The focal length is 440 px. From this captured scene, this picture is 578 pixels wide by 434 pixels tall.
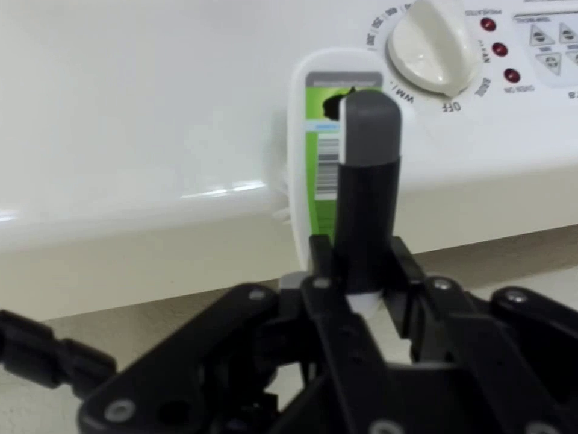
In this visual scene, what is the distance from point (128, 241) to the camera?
0.617 feet

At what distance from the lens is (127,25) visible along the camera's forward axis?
0.212 metres

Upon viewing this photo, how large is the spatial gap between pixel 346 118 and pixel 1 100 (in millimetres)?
151

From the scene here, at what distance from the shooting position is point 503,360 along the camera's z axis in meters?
0.090

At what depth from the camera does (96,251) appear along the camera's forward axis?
187mm

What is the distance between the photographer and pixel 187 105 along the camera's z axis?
0.203 meters

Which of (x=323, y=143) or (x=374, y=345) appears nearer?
(x=374, y=345)

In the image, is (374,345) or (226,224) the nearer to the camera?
(374,345)

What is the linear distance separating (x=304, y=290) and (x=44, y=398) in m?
0.301

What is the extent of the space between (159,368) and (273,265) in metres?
0.145

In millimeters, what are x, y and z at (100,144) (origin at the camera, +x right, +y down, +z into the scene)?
(-81, -31, 188)

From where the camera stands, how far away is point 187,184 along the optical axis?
0.190 m

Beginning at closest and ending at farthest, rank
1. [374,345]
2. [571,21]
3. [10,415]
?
[374,345], [571,21], [10,415]

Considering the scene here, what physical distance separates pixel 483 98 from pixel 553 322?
158 millimetres

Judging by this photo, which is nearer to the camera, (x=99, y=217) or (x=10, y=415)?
(x=99, y=217)

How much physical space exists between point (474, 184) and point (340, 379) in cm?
17.4

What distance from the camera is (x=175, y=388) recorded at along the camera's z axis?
8.6 centimetres

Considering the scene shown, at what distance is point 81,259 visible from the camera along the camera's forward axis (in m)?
0.188

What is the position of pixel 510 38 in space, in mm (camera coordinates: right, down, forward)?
(125, -101, 256)

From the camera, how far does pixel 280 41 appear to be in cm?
22.5

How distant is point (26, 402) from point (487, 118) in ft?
1.202

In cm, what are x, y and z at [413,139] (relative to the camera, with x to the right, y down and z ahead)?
(6.1, -3.8, 21.9)

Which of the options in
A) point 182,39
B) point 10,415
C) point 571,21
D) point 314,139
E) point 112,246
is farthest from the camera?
point 10,415
